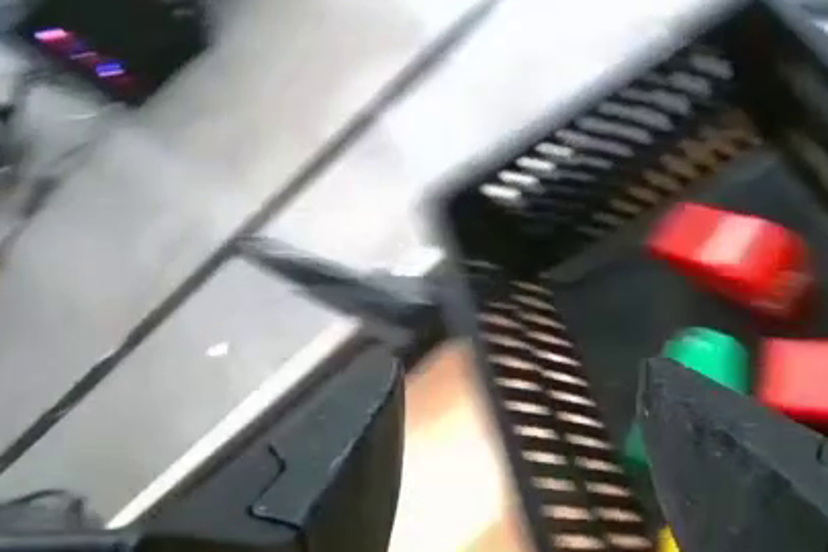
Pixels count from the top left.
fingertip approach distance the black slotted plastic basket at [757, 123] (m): 0.109
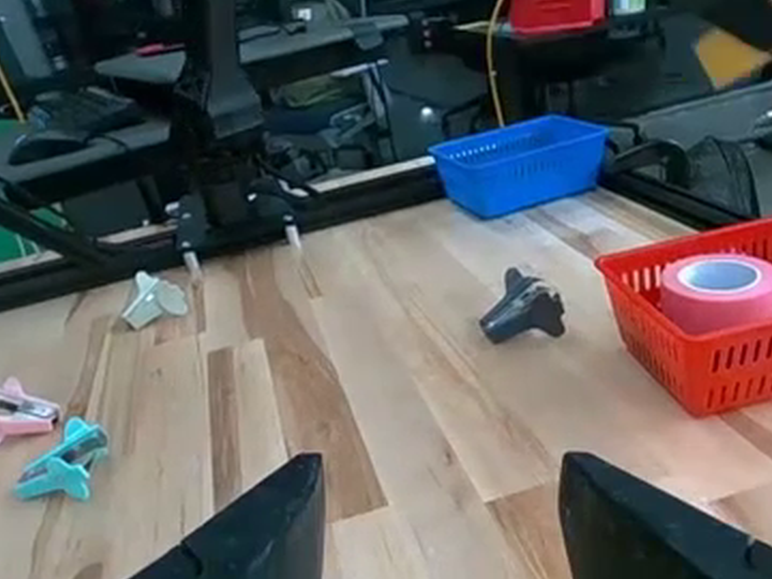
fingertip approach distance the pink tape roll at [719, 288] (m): 0.279
